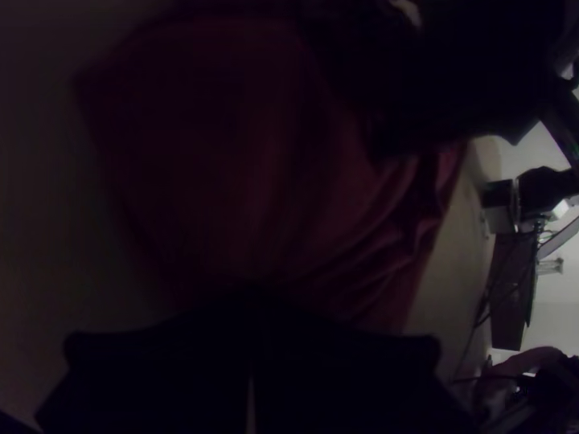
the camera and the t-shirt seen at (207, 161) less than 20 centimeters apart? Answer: Yes
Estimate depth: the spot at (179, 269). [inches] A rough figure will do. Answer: About 4 inches
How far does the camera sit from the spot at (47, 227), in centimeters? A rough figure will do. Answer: About 8 centimeters
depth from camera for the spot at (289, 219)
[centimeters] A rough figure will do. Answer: About 11 centimeters
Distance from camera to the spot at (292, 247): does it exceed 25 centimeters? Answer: No
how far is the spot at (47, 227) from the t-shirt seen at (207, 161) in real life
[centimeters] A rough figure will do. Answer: About 7 centimeters
